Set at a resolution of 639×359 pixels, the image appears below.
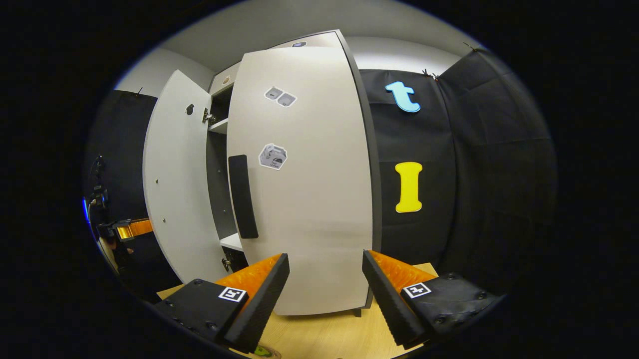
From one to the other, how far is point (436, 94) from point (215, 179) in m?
1.38

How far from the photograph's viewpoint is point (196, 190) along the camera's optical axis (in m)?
0.39

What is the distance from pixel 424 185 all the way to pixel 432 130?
0.38 metres

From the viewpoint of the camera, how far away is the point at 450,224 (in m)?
0.69

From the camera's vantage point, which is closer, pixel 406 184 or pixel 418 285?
pixel 418 285

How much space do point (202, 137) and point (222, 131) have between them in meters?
0.10

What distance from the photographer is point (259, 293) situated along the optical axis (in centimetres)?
7.2

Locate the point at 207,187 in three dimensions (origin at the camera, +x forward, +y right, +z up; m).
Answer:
(0.431, -0.374, -0.013)

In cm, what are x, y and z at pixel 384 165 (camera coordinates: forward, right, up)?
(75.8, 32.2, 10.3)

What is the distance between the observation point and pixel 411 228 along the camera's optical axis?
2.376ft

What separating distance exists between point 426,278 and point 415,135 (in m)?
0.89

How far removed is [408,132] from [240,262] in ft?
3.56

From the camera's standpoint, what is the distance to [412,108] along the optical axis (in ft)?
2.53

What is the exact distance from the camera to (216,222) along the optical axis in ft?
1.47

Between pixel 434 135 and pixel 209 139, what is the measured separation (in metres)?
1.10

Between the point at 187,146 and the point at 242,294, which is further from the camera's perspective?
the point at 187,146

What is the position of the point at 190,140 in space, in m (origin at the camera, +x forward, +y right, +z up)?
(0.361, -0.411, 0.156)

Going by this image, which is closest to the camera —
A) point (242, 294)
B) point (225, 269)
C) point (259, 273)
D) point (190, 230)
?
point (242, 294)

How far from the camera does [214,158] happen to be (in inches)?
18.41

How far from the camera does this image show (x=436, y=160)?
27.87 inches

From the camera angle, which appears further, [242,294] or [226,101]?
[226,101]

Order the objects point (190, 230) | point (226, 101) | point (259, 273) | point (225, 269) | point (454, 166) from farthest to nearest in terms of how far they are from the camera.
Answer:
point (454, 166) > point (226, 101) > point (225, 269) > point (190, 230) > point (259, 273)

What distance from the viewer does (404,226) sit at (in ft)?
2.40
